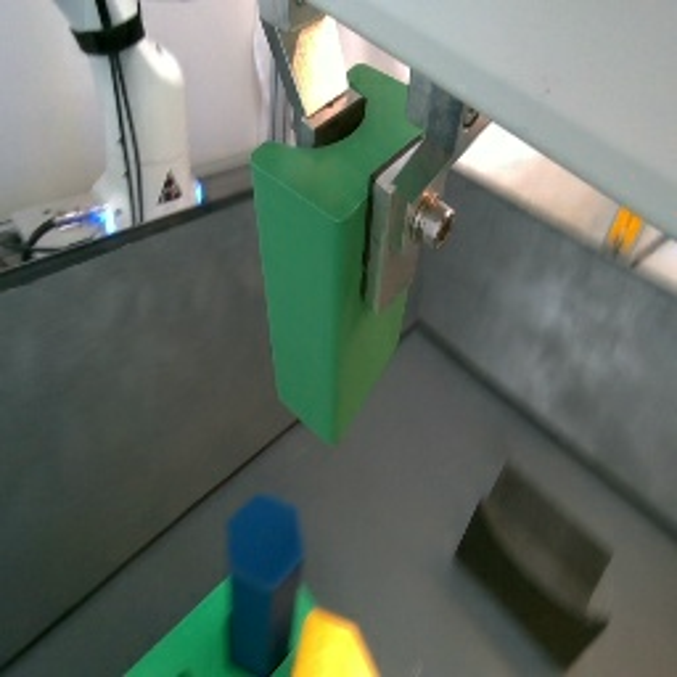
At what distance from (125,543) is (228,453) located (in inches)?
4.60

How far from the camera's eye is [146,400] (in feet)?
1.315

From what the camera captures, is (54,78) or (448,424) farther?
(54,78)

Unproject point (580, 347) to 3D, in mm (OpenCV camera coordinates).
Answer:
(343, 7, 565)

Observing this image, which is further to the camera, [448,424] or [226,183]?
[226,183]

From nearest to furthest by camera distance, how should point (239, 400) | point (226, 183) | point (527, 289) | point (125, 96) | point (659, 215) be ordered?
1. point (659, 215)
2. point (239, 400)
3. point (125, 96)
4. point (527, 289)
5. point (226, 183)

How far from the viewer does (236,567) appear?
0.242m

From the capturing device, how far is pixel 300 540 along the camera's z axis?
258 mm

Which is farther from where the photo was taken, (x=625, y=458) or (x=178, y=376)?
(x=625, y=458)

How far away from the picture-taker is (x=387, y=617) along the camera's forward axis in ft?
1.272

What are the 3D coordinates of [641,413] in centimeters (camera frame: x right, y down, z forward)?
(39.6, 6.9, 52.2)

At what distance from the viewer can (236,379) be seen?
463mm

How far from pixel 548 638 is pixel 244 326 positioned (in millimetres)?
383

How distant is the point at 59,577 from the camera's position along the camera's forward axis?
0.344 meters

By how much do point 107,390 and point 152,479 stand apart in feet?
0.253

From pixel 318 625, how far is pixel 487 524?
0.635 feet

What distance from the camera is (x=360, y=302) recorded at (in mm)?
144

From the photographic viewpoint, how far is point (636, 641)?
1.333 feet

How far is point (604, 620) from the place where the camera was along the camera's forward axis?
33.6 centimetres

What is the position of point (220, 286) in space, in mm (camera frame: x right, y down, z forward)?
(-122, -45, 460)

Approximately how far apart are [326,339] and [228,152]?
1.006 m

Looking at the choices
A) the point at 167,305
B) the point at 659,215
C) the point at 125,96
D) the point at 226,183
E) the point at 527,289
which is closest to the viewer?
the point at 659,215

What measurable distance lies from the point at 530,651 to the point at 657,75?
43.8cm
